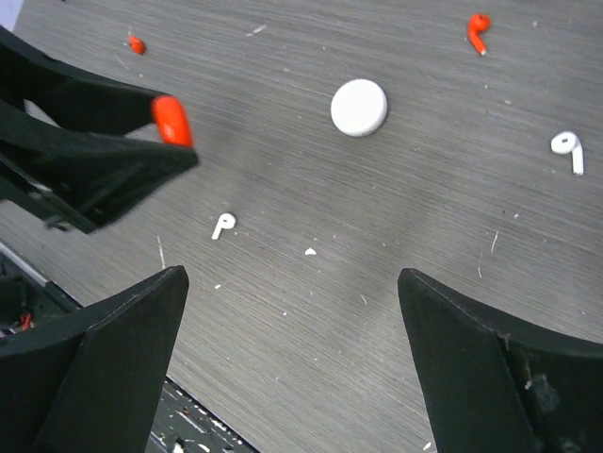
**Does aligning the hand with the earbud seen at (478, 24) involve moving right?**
yes

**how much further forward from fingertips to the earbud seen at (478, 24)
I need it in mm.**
234

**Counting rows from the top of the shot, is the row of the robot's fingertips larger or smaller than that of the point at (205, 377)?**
smaller

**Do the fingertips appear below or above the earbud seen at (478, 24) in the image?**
below

